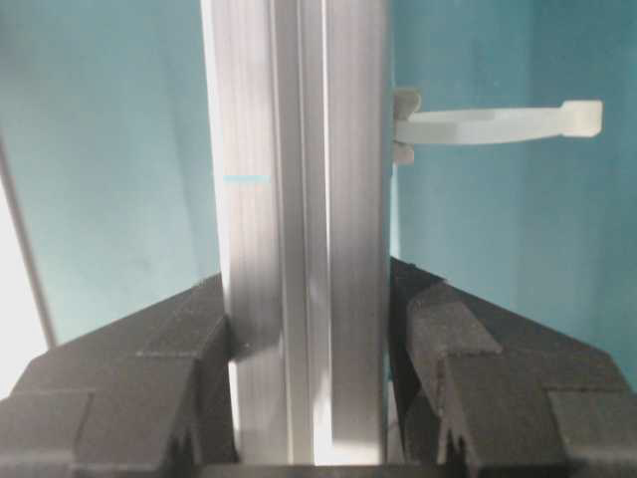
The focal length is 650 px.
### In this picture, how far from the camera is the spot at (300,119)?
0.103 meters.

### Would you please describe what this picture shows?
Two dark gripper fingers reach in from the bottom corners towards a tall, silvery vertical piece, with a pale handle-like part to its right and a blue-green background.

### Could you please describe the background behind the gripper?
The background is a plain blue-green surface, paler on the left.

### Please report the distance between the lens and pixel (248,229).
0.106 meters.

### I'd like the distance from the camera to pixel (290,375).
0.115 meters.

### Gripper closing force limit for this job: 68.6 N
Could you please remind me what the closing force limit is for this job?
68.6 N

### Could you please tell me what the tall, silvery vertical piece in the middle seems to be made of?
Brushed metal, it seems

